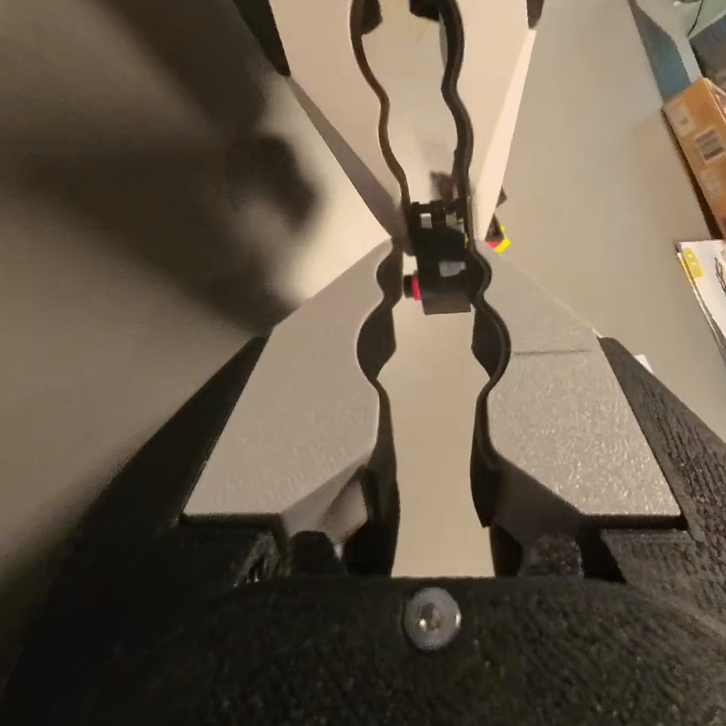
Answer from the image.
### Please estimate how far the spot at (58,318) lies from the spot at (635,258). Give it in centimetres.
31.9

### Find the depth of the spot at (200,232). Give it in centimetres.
15.6

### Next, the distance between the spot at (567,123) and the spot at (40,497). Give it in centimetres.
34.2

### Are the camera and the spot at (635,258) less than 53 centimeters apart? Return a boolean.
True

